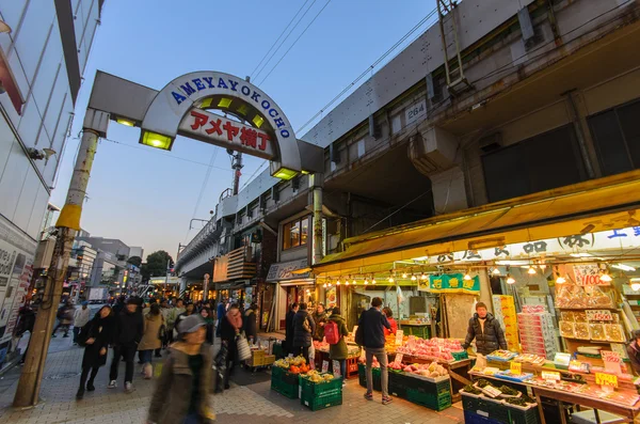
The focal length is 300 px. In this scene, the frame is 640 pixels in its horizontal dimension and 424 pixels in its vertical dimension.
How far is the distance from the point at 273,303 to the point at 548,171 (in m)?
16.1

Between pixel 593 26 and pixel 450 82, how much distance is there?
10.1ft

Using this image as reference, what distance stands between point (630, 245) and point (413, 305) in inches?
401

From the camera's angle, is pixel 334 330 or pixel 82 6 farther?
pixel 82 6

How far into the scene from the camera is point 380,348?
7109 mm

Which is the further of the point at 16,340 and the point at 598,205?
the point at 16,340

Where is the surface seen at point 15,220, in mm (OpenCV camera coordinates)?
(-9487, 266, 9289)

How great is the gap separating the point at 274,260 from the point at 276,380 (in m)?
12.9

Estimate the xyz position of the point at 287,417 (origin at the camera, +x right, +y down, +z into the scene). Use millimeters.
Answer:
(-659, 4151, 6043)

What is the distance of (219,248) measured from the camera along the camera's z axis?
94.7ft

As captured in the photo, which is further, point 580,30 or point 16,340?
point 16,340

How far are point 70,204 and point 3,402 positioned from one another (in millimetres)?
4506

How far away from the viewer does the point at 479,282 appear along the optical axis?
10062 mm

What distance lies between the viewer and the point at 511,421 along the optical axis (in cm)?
480

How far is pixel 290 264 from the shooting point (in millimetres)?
17562

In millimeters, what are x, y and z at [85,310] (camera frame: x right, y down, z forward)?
(-9478, 3973, 12070)

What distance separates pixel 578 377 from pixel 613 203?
10.5ft

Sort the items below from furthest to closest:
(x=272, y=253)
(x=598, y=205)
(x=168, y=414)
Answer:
1. (x=272, y=253)
2. (x=598, y=205)
3. (x=168, y=414)

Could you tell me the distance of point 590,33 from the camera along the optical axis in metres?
6.05

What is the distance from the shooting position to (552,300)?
11.0 meters

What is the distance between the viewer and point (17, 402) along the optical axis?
6.26 m

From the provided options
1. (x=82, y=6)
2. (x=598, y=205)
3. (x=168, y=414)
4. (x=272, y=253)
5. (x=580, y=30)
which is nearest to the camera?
(x=168, y=414)

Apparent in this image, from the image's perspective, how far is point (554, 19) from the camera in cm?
691
